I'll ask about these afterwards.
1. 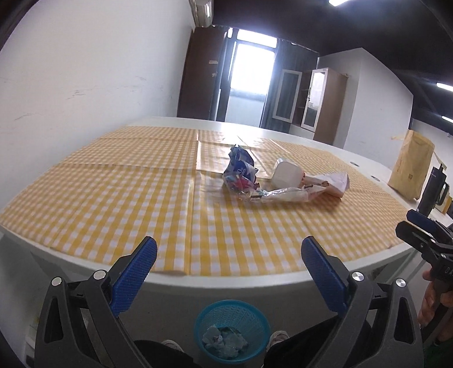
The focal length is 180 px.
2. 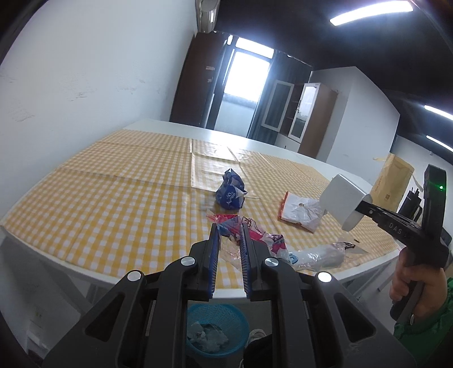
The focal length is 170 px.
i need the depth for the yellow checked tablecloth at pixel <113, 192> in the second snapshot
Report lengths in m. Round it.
0.32 meters

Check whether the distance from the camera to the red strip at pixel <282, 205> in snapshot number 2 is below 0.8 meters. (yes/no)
yes

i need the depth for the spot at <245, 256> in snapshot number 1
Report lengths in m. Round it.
0.21 meters

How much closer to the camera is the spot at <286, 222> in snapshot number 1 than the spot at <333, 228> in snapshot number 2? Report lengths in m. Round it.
0.16 meters

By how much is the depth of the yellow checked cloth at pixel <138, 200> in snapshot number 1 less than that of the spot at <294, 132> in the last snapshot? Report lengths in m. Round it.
2.50 meters

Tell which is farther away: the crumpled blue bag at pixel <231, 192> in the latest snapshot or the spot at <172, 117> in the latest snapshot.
the spot at <172, 117> in the latest snapshot

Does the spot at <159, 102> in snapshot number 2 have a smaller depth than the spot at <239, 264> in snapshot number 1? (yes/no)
no

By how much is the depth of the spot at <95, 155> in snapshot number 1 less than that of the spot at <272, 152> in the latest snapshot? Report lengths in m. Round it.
0.68 meters

